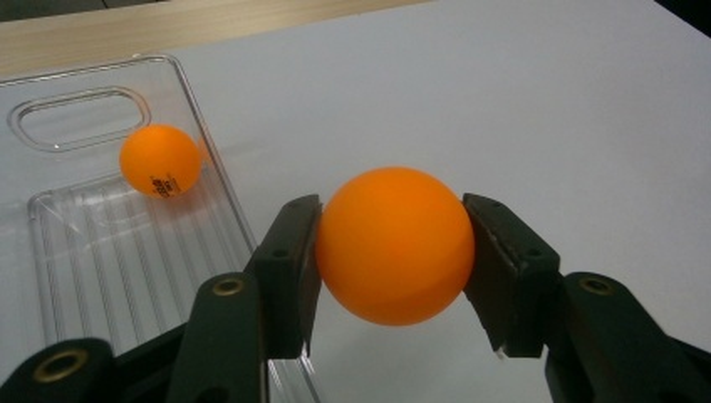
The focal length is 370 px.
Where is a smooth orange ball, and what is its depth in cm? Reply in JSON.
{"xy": [396, 232], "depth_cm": 6.8}
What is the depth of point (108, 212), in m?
0.206
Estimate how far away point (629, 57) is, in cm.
38.7
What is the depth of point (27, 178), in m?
0.206
